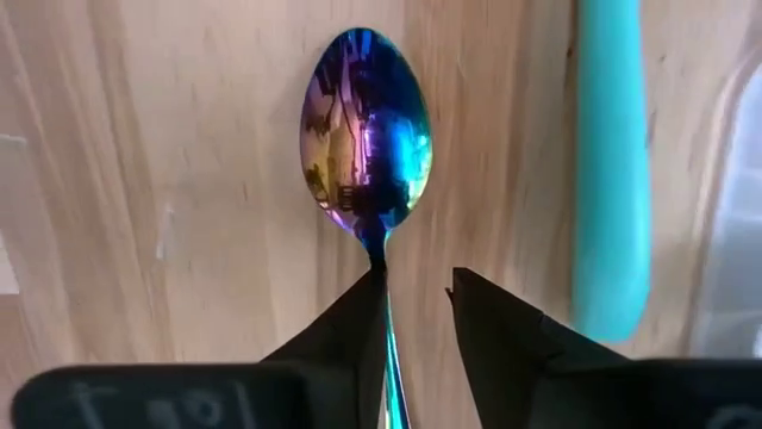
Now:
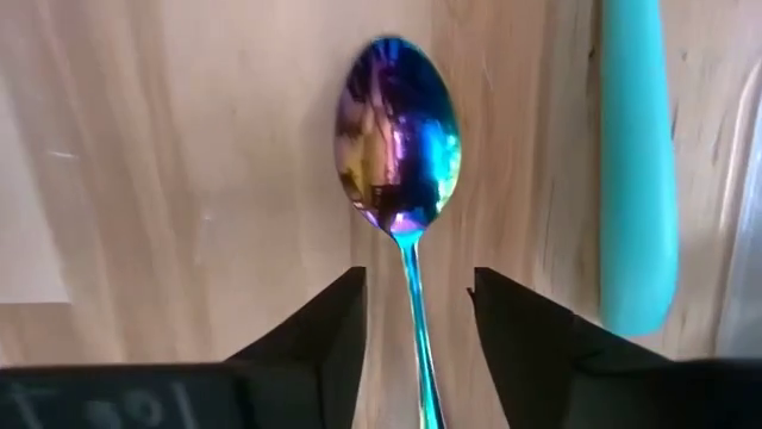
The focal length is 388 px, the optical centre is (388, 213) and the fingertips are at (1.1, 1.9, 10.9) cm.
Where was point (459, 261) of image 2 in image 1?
[428, 261]
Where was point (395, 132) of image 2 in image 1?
[365, 130]
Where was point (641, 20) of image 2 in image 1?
[619, 19]
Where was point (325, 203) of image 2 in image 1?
[290, 201]
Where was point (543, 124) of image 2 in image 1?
[518, 124]
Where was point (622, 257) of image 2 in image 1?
[594, 261]
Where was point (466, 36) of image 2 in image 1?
[440, 29]
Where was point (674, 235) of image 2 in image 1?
[647, 240]
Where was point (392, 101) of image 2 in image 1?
[362, 97]
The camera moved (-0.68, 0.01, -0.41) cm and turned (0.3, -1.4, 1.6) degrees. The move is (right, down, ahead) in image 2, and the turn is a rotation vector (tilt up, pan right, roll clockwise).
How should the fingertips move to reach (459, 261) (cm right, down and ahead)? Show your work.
In image 1: (428, 261)
Lens distortion: small
Without the rotation = (428, 261) rotated by (-0.3, 1.4, -1.6) degrees = (439, 262)
Parallax in x = 439 − 459 = -20 px
Pixels from centre = 439 − 388 = 51 px
Depth = (focal length × move right − pixels from centre × move ahead) ÷ parallax = (388 × (-0.68) − 51 × (-0.41)) ÷ (-20) = (-263.84 − (-20.91)) ÷ (-20) = -242.93 ÷ (-20) = 12.1 cm
Right of the camera = (x − centre x) × depth ÷ focal length = (459 − 388) × 12.1 ÷ 388 = 2.2 cm
Down from the camera = (y − centre y) × depth ÷ focal length = (261 − 213) × 12.1 ÷ 388 = 1.5 cm
From the fingertips = (right, down, depth) − fingertips = (2.2, 1.5, 12.1) − (1.1, 1.9, 10.9) = (1.1, -0.4, 1.2) cm
Would the fingertips close on that exact spot? maybe
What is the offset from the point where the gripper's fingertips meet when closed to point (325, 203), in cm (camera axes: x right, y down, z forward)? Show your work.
In image 1: (290, 201)
Lens distortion: small
Without the rotation = (290, 201) rotated by (-0.3, 1.4, -1.6) degrees = (300, 206)
Parallax in x = 300 − 325 = -25 px
Pixels from centre = 300 − 388 = -88 px
Depth = (focal length × move right − pixels from centre × move ahead) ÷ parallax = (388 × (-0.68) − (-88) × (-0.41)) ÷ (-25) = (-263.84 − 36.08) ÷ (-25) = -299.92 ÷ (-25) = 12.0 cm
Right of the camera = (x − centre x) × depth ÷ focal length = (325 − 388) × 12.0 ÷ 388 = -1.9 cm
Down from the camera = (y − centre y) × depth ÷ focal length = (203 − 213) × 12.0 ÷ 388 = -0.3 cm
From the fingertips = (right, down, depth) − fingertips = (-1.9, -0.3, 12.0) − (1.1, 1.9, 10.9) = (-3.0, -2.2, 1.1) cm
Would the fingertips close on that exact spot? no
